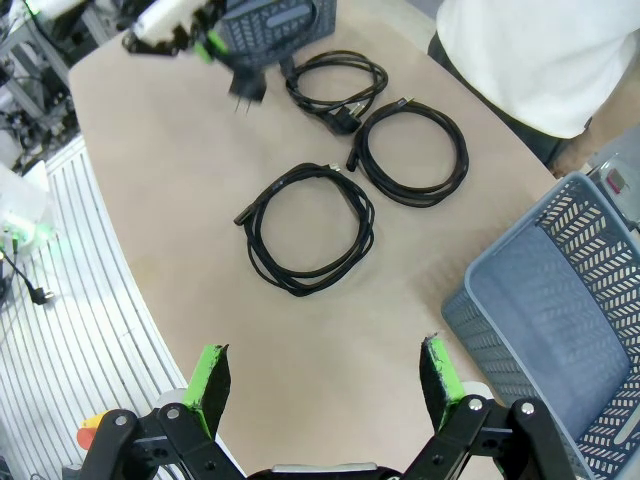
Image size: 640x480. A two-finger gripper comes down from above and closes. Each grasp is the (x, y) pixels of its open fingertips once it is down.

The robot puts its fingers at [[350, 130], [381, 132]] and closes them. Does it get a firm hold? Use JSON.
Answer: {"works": false, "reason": "blocked"}

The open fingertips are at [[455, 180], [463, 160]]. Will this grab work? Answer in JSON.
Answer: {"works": false, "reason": "too_narrow"}

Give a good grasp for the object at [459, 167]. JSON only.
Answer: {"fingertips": [[448, 161], [473, 170]]}

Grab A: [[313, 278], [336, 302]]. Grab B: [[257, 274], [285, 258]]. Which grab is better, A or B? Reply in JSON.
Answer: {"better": "B", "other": "finger_hits_object"}

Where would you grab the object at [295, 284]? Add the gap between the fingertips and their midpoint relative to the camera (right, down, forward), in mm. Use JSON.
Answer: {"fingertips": [[338, 251], [362, 273]], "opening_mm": 41, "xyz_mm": [36, 18, 439]}

